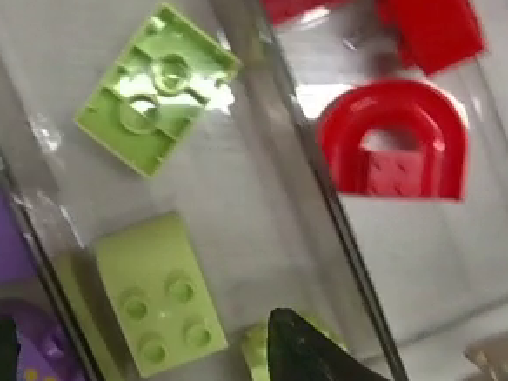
Side to side, the width of the green curved brick @ (x=152, y=277) is about 0.03 meters.
The straight-line distance between the chunky red lego @ (x=411, y=110) and the green curved brick @ (x=152, y=277) is 0.10 meters.
The span of the green curved brick @ (x=152, y=277) along its longest direction is 0.05 meters.
The green curved brick @ (x=152, y=277) has a depth from the camera of 0.22 meters.
The camera sees the chunky red lego @ (x=411, y=110) at a depth of 0.22 meters.
